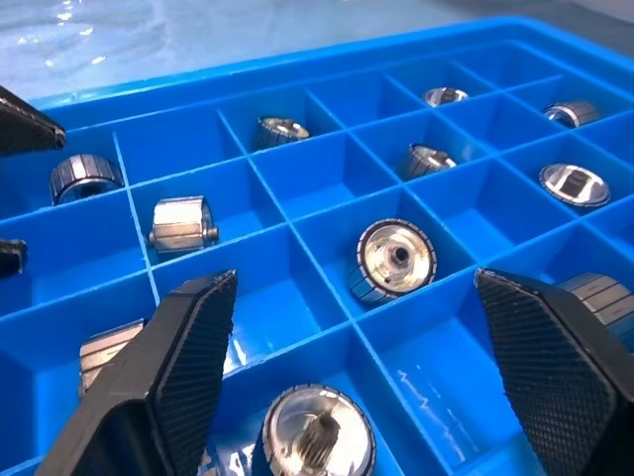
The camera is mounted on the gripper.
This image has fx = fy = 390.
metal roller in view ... True.
